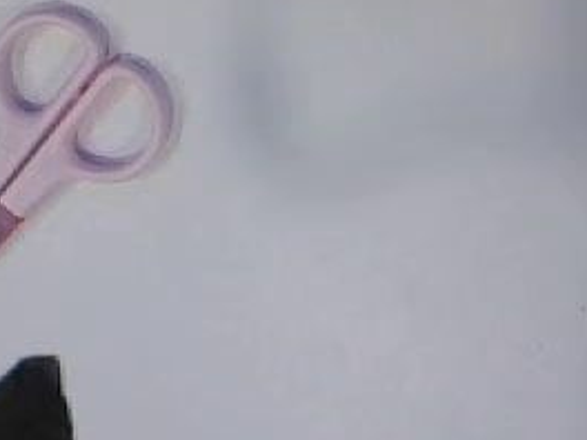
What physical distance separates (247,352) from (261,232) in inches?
1.37

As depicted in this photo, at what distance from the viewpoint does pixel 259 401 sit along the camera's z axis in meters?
0.31

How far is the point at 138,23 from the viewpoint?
0.972 feet

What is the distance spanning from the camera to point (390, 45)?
11.32 inches

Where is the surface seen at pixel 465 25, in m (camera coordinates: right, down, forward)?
(0.045, -0.051, 0.284)

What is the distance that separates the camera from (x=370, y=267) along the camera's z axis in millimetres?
301

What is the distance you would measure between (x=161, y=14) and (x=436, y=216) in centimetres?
9.3

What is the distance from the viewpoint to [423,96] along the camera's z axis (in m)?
0.29

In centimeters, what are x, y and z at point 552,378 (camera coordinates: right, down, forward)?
(7.1, 4.4, 30.0)

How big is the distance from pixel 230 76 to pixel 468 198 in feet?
0.24

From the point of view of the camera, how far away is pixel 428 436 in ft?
1.01

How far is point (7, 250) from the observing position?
31.5 cm

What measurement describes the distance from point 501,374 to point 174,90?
0.391ft

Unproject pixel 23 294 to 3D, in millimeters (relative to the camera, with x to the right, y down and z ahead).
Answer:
(-76, 21, 317)

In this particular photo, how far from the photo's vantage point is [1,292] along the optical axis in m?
0.32

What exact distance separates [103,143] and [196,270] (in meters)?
0.04

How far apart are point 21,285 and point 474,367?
0.426 ft

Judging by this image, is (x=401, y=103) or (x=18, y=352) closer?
(x=401, y=103)

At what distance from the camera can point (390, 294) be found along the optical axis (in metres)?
0.30
